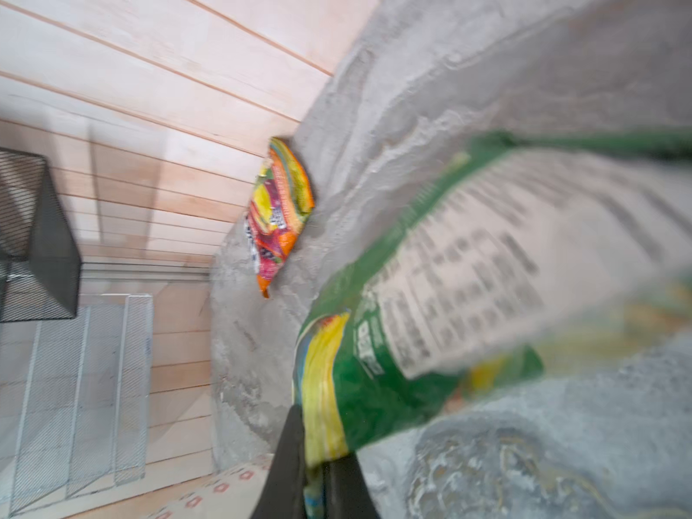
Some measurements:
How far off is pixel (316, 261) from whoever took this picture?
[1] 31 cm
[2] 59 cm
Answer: 1
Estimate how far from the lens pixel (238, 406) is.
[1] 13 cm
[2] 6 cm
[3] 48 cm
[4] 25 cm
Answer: 3
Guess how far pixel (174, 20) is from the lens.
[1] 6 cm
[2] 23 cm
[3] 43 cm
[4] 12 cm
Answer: 2
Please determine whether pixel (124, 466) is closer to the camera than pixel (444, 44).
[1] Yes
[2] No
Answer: 2
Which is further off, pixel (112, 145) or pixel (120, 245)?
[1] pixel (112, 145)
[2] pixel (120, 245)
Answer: 2
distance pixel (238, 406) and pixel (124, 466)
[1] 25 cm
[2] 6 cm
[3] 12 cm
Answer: 1
